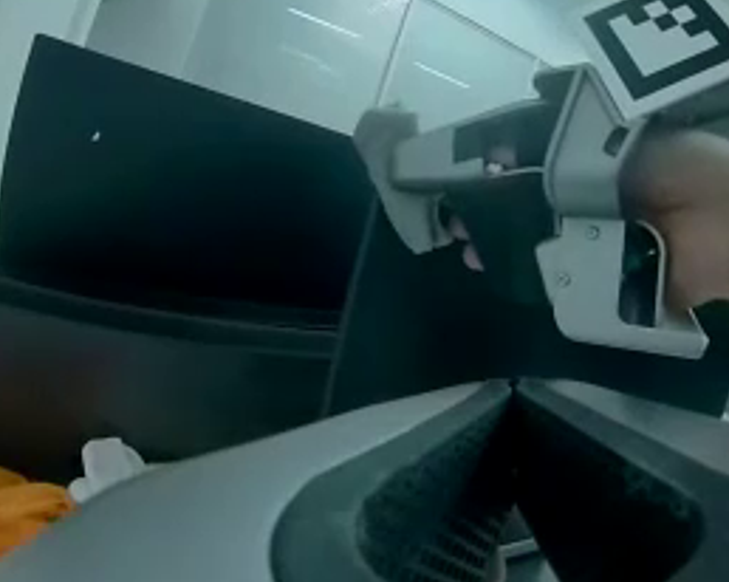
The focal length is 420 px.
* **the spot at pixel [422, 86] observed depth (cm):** 274.6
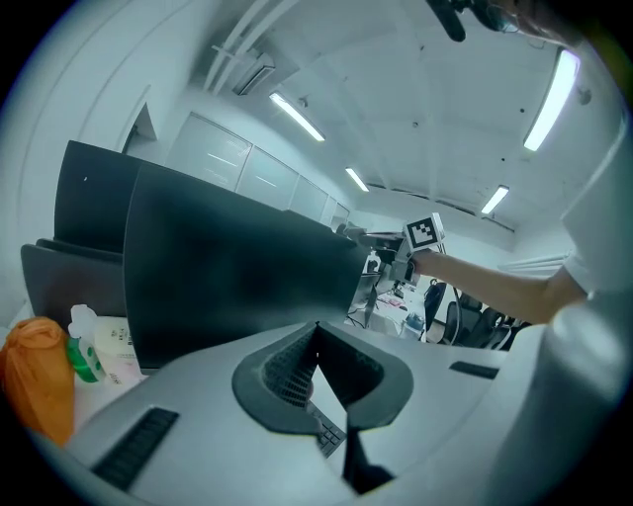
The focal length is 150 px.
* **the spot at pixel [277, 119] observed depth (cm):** 234.3
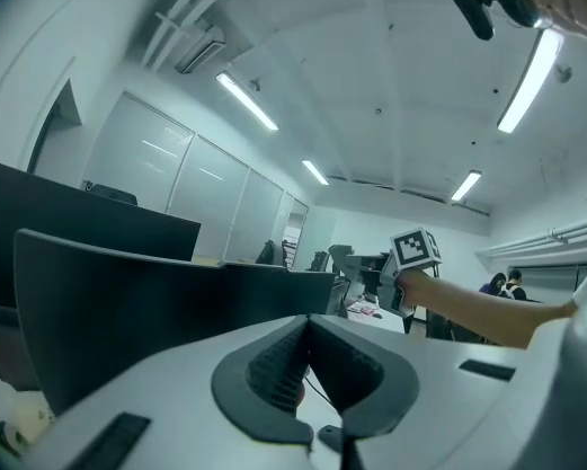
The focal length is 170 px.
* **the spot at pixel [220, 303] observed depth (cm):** 19.6
